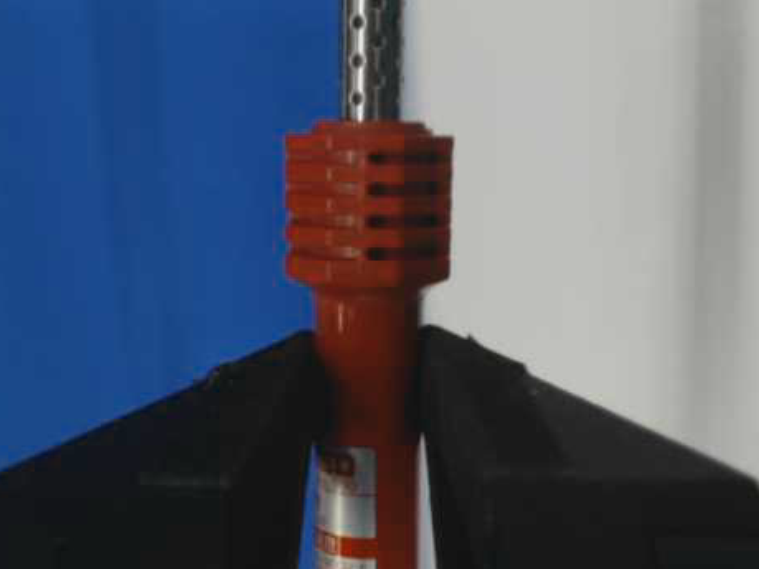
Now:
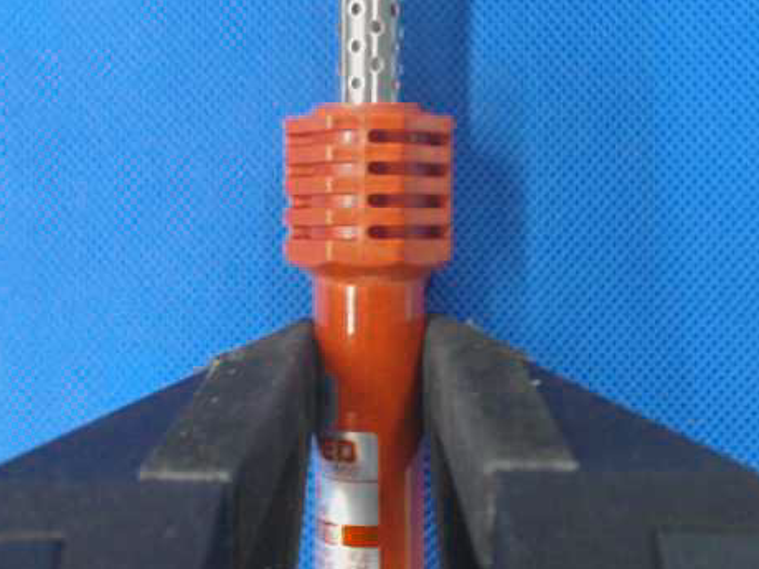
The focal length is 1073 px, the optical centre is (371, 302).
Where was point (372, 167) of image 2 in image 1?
moved
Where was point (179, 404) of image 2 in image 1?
on the gripper
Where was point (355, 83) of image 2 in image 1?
moved
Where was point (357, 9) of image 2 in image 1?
moved
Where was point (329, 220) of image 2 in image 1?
moved
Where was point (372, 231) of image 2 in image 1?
moved
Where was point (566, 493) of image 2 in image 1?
on the gripper
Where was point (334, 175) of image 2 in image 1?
moved
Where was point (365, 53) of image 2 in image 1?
moved
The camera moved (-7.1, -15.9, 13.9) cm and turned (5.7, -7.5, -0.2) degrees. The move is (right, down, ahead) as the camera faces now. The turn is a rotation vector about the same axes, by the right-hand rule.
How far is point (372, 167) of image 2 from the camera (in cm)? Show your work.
Same point in image 1: it moved, so can't triangulate
Depth by eye ≈ 14.7 cm
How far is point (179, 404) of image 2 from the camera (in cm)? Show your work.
Same point in image 1: it moves with the camera, so can't triangulate
Depth by eye ≈ 10.9 cm
